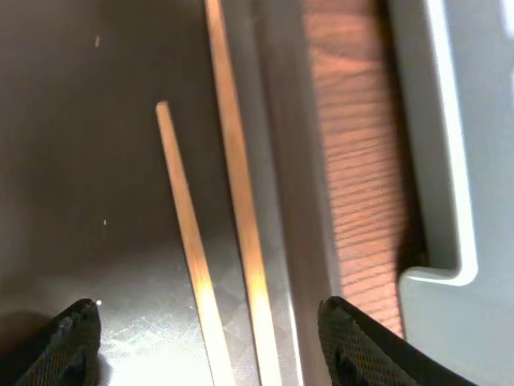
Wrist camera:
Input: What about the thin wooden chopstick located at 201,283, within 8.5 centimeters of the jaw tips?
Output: yes
